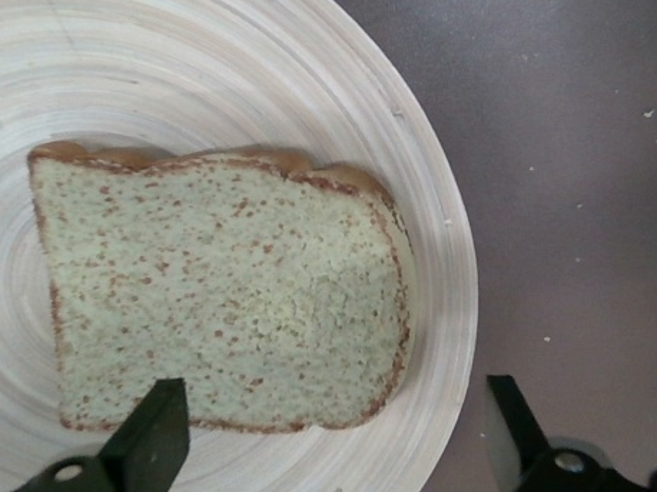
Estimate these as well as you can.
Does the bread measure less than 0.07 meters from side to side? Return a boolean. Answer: False
